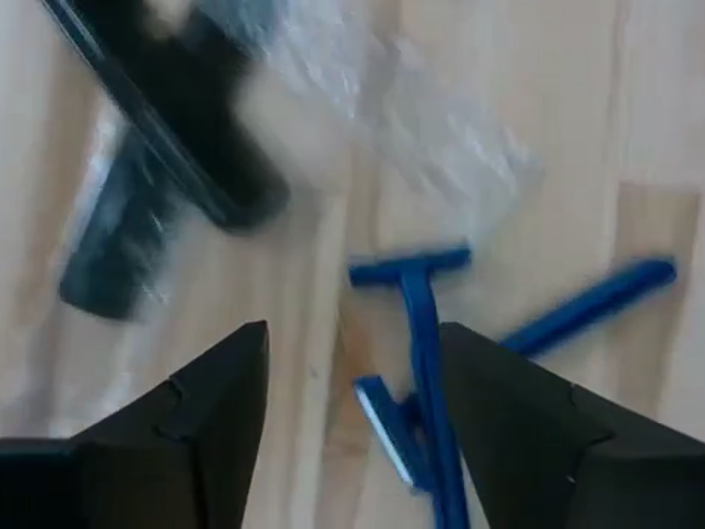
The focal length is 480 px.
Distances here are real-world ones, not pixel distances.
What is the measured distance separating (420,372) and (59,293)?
0.121 m

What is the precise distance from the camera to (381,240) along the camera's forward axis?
16.4 cm

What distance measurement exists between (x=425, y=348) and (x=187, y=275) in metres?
0.081

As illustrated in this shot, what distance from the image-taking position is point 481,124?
171 millimetres

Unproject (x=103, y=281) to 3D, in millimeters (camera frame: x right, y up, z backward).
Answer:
(-82, -6, -149)

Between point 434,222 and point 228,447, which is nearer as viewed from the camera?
point 228,447

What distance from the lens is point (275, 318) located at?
0.516ft

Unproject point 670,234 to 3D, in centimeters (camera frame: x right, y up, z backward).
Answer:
(11.2, 1.1, -17.9)

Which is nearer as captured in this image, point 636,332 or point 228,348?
point 228,348

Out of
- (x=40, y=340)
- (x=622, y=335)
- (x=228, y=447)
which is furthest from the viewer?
(x=622, y=335)

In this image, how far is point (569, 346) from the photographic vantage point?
0.171 m

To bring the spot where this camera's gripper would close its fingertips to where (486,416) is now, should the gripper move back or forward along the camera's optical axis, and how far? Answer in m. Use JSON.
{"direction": "back", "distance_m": 0.026}

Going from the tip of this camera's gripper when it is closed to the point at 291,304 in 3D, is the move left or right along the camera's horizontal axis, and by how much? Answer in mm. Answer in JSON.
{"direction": "left", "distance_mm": 21}

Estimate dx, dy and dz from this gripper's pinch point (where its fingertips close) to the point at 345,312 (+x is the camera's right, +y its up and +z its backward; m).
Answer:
(-0.003, 0.004, -0.051)

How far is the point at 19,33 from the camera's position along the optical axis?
15.0 cm

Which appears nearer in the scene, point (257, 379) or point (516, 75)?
point (257, 379)

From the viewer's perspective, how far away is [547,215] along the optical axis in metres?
0.173

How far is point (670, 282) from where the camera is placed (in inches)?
6.96

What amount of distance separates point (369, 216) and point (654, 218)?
4.03 inches

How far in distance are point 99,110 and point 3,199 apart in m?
0.043

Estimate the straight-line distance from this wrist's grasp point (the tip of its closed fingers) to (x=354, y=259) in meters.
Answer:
0.056

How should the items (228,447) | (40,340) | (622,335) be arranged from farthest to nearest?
(622,335) > (40,340) > (228,447)

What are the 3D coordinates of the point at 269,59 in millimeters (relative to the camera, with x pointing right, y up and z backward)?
(-29, 70, -161)

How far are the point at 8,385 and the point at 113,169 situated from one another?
0.258 feet

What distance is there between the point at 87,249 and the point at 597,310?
172mm

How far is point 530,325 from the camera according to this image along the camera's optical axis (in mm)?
167

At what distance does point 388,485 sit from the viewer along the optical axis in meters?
0.160
